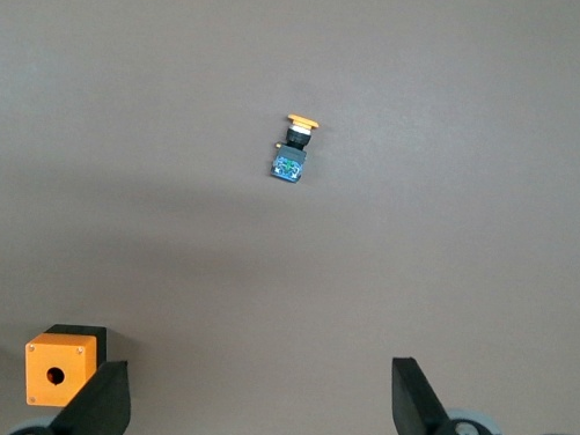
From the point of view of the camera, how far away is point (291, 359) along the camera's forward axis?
59.1 cm

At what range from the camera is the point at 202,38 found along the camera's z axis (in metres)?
0.54

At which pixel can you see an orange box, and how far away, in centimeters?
[61,366], 53.1 centimeters

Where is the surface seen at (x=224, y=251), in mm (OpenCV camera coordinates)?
(-84, 43, 573)

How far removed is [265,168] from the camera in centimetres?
55.8

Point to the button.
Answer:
[293, 149]

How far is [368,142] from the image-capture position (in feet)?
1.81

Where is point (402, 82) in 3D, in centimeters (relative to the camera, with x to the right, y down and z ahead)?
(13.7, -16.5, 54.2)

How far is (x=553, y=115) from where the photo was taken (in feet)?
1.78

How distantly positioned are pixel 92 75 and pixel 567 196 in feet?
2.00

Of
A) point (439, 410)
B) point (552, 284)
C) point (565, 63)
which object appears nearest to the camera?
point (439, 410)

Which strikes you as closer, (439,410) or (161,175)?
(439,410)

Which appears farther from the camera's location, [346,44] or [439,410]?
[346,44]

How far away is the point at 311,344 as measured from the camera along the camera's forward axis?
588mm

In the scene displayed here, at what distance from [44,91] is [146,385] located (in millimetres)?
399

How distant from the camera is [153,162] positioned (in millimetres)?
558

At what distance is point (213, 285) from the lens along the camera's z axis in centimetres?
57.9

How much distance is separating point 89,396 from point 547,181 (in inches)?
22.80

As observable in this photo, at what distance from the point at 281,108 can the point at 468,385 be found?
0.43m
